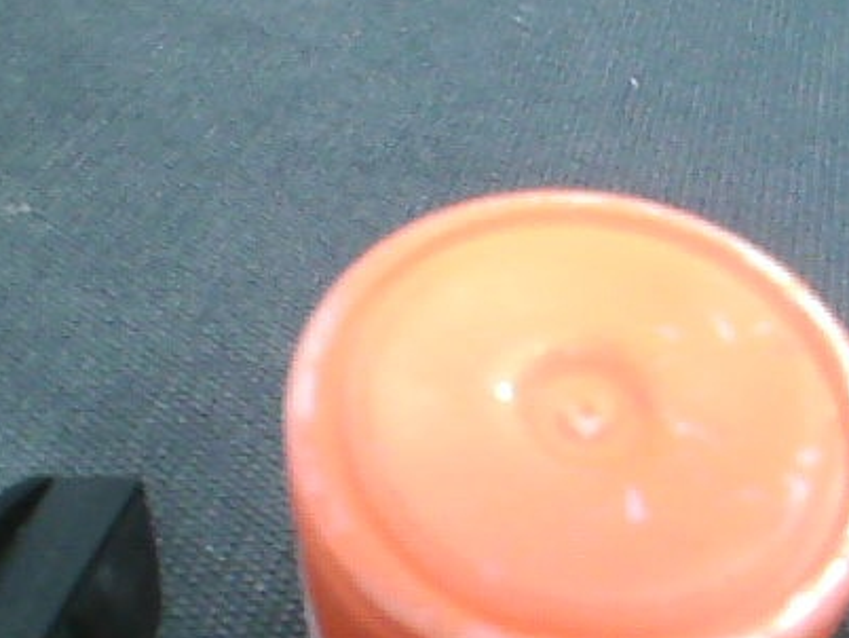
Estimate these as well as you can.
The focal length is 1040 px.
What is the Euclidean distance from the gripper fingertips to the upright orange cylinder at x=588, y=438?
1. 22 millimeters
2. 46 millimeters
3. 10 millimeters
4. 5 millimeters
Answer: 2
